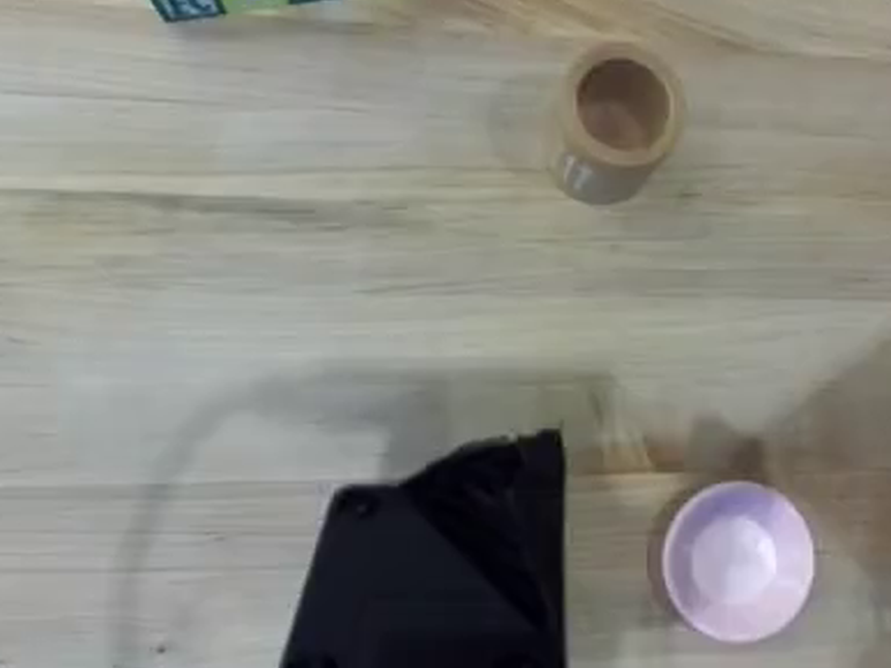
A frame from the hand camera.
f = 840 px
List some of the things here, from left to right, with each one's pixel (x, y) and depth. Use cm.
- brown cup: [620, 109], 41.7 cm
- pink bowl: [737, 563], 42.8 cm

